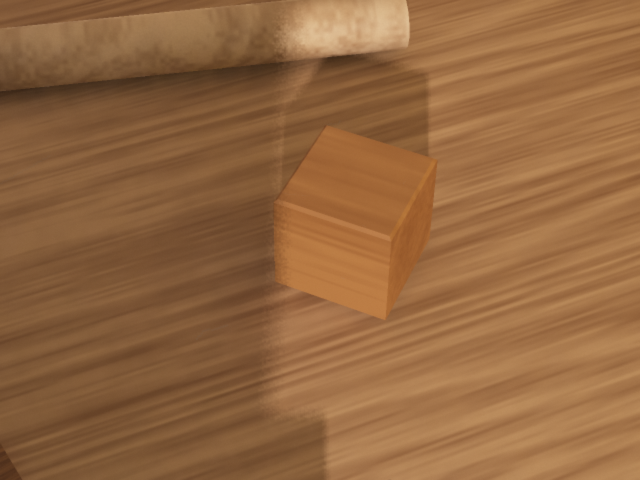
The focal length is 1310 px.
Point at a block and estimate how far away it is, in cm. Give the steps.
Location: (353, 221)
Opposite edges: (323, 298), (378, 142)
Apparent size = √((378 − 323)² + (298 − 142)²) = 165 px
Physical size ≈ 5.8 cm
Depth = focal length × physical size / apparent size = 1310 × 5.8 / 165 = 46.0 cm
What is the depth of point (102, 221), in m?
0.486
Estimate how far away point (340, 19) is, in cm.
53.3
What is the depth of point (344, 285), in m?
0.450
